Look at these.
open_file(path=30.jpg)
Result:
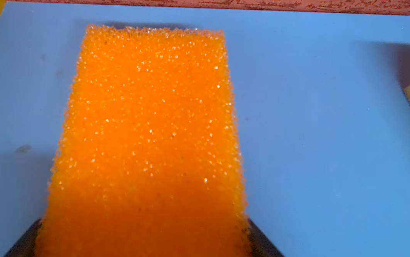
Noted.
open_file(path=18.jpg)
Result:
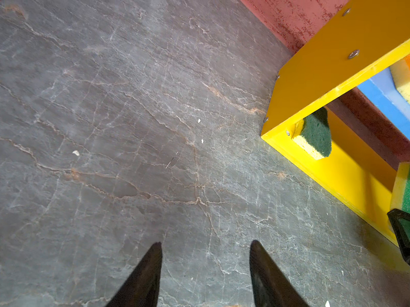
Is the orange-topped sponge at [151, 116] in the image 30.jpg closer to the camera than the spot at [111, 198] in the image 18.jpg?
yes

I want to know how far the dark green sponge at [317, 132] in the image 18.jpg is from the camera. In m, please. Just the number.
0.303

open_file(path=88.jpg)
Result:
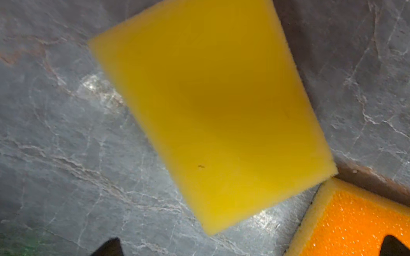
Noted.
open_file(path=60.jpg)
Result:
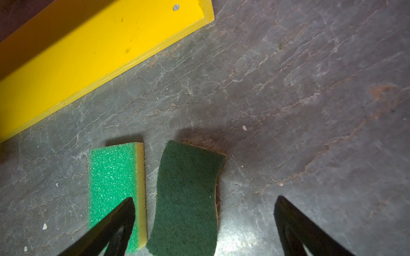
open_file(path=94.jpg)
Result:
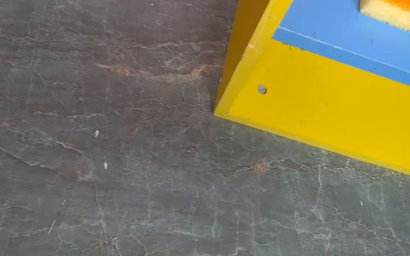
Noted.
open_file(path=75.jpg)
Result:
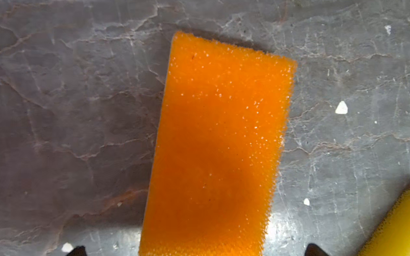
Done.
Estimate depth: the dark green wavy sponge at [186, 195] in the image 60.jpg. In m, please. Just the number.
0.145

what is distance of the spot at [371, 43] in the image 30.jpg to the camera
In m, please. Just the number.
0.183

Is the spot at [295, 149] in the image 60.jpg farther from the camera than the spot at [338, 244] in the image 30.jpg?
yes

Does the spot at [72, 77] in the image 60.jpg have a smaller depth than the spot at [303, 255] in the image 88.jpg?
no

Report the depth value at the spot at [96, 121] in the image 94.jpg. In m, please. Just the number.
0.299

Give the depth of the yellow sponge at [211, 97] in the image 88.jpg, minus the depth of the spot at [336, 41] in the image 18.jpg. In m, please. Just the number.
-0.126

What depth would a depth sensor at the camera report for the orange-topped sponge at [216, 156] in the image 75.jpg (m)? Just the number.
0.116

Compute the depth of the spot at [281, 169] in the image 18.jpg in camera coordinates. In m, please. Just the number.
0.283

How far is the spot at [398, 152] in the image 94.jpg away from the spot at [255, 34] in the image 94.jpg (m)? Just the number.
0.234

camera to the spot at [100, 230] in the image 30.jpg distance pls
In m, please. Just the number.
0.082

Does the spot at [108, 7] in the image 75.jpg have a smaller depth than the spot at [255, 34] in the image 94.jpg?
yes

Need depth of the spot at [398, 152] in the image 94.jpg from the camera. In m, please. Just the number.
0.333

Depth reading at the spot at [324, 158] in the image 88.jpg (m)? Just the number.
0.118

